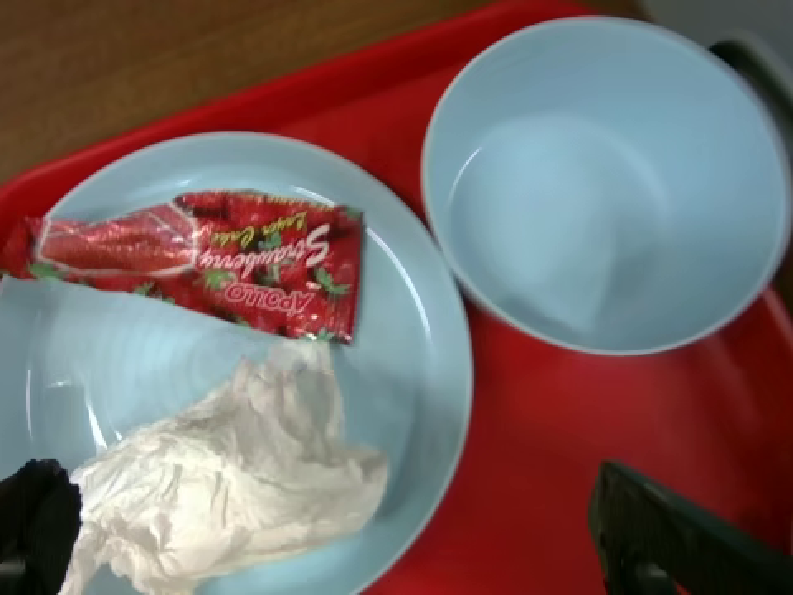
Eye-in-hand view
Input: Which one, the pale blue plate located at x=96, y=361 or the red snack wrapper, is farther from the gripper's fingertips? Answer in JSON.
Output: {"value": "pale blue plate"}
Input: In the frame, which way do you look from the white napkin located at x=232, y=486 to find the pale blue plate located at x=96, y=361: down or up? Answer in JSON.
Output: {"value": "up"}
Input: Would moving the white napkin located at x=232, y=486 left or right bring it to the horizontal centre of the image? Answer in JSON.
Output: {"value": "right"}
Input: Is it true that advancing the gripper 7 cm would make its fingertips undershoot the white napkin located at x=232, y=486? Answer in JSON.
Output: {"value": false}
